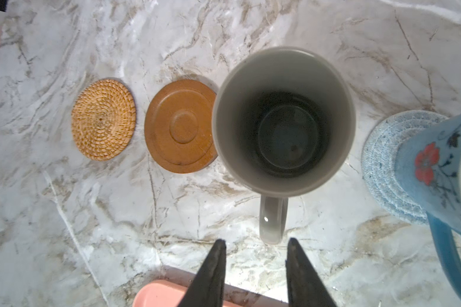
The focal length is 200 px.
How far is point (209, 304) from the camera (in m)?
0.064
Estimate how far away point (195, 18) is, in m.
0.267
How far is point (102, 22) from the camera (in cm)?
29.9
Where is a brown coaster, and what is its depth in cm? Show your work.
Position in the image: (103, 115)
Edge pixels: (103, 79), (103, 160)
Apparent size = 160 - 79 = 81 px
Physical size ≈ 10.7 cm
Distance from the camera = focal length * physical size / apparent size = 200 * 10.7 / 81 = 26.4 cm
